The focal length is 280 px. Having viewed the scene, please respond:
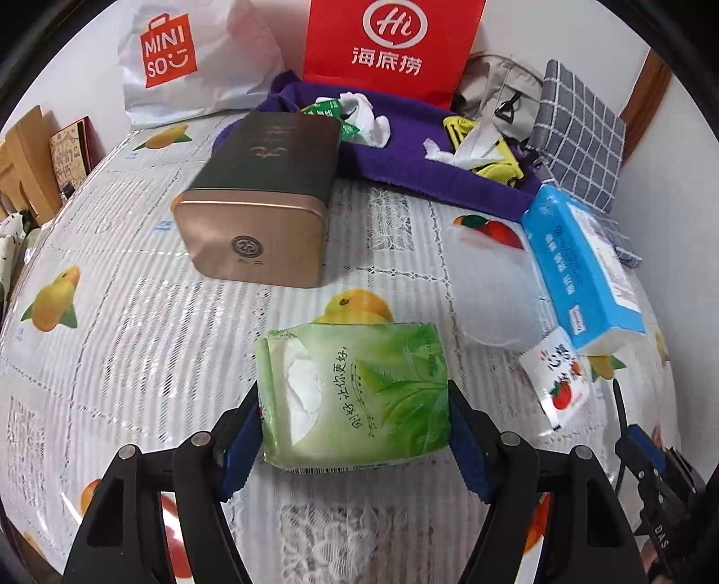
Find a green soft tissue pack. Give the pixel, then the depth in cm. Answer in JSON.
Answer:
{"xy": [387, 360], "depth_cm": 10.3}

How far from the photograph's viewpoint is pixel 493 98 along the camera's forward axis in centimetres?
29.9

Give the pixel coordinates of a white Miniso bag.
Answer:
[180,59]

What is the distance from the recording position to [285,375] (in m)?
0.095

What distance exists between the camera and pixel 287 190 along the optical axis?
11.8 centimetres

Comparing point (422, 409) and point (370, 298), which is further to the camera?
point (370, 298)

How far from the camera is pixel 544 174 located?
0.947 feet

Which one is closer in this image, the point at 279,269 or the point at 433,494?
the point at 433,494

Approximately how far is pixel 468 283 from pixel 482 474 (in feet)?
0.494

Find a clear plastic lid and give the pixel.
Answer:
(494,288)

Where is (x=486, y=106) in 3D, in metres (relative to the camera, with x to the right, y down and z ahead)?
(0.209, -0.328, 0.314)

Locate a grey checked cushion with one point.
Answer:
[580,135]

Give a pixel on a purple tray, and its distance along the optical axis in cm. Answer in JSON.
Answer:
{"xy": [405, 166], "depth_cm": 20.7}

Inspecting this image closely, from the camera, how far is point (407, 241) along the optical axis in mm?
202

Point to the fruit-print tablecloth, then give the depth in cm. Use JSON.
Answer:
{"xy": [135, 315], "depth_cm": 13.5}

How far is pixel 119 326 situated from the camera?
129 millimetres

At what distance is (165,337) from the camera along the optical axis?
0.134 metres

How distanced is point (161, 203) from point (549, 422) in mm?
352

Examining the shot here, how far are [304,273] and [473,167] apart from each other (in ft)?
0.693

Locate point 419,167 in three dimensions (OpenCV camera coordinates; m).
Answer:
(0.054, -0.122, 0.207)

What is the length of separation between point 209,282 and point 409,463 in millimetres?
157

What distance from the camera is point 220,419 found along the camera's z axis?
0.271 ft

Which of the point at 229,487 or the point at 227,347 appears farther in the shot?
the point at 227,347
